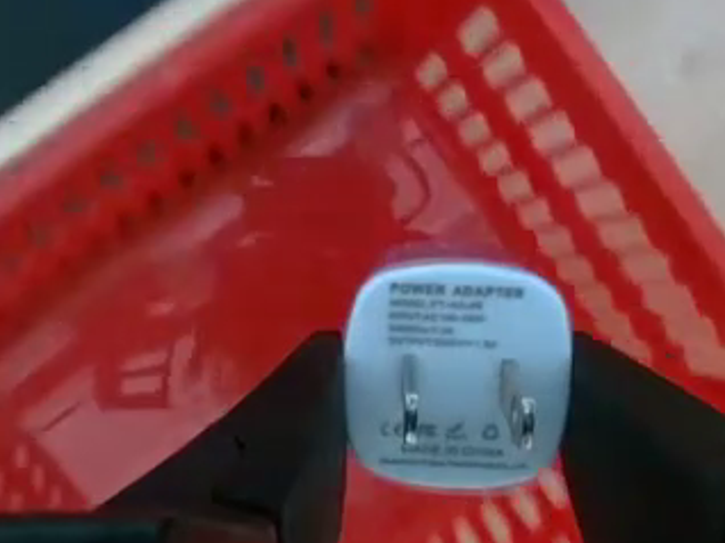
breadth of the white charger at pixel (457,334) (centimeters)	3
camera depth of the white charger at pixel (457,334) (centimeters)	9
